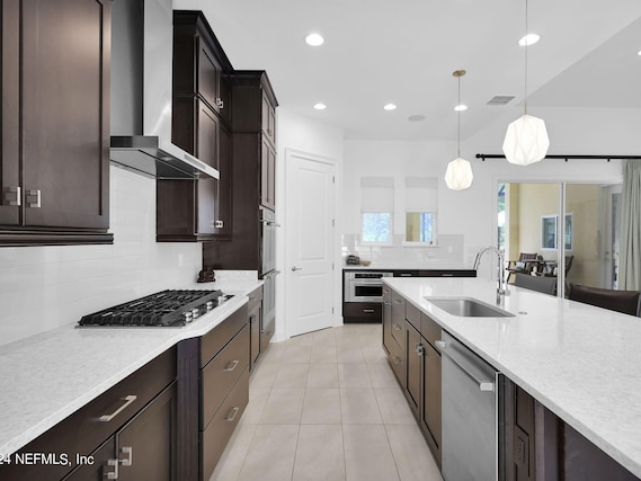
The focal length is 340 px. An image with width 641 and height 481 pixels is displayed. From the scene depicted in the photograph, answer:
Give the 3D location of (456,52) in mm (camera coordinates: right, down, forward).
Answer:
(1216, -1675, 2960)

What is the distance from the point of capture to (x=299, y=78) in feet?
11.5

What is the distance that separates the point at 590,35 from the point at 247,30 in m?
2.77

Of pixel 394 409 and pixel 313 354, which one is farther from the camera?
pixel 313 354

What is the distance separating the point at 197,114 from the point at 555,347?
2531 millimetres

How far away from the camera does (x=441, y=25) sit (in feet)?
8.46

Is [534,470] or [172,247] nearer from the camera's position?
[534,470]

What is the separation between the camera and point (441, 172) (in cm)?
579

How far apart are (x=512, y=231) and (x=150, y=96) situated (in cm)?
598

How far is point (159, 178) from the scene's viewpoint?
2.42m

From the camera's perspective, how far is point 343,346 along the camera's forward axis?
406 cm

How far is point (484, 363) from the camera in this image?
1.24 meters

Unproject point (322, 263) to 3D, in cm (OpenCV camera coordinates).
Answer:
(4, 32, 479)

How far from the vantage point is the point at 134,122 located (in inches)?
69.8

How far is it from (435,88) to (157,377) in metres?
3.80

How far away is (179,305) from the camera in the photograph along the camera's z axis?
5.96ft

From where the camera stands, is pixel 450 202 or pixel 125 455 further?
pixel 450 202

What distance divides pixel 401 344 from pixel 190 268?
1891 millimetres

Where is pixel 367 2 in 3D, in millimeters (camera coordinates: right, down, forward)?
(333, -1665, 2347)

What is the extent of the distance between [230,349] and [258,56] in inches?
101

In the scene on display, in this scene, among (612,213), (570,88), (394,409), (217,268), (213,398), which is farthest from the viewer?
(612,213)

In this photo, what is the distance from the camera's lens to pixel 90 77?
1232mm

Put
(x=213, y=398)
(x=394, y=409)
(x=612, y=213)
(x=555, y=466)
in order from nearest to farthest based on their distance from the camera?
(x=555, y=466) < (x=213, y=398) < (x=394, y=409) < (x=612, y=213)
